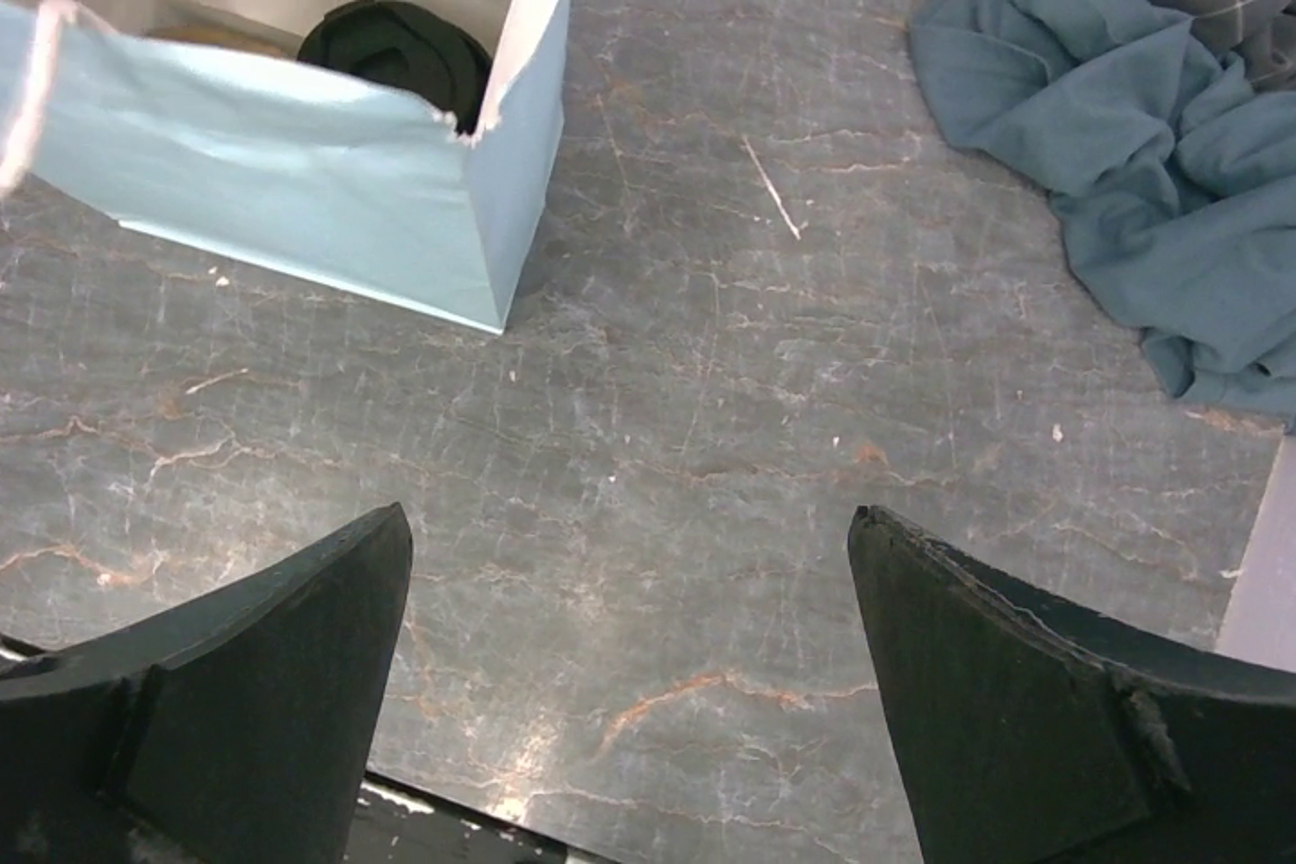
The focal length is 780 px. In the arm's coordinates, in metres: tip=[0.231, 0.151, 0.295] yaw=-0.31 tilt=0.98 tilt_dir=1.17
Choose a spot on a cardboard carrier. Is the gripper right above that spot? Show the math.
Cardboard carrier: at (256, 157)
Going straight down, the gripper lands at: (567, 509)
Gap right in the picture ≈ -0.100 m
Gap up in the picture ≈ 0.103 m
Picture right, in the arm's axes = (cos(yaw), sin(yaw)) = (cos(-0.31), sin(-0.31)) = (0.952, -0.305)
Picture up, in the arm's axes = (-sin(yaw), cos(yaw)) = (0.305, 0.952)
Move = gap right × picture right + gap up × picture up = -0.100 × (0.952, -0.305) + 0.103 × (0.305, 0.952) = (-0.064, 0.129) m
Goal = tip + move = (0.231, 0.151) + (-0.064, 0.129) = (0.167, 0.280) m
Length of the move = √((-0.064)² + 0.129²) = 0.144 m
Lined up (within 0.02 m)? 0.144 ≥ 0.02, so no
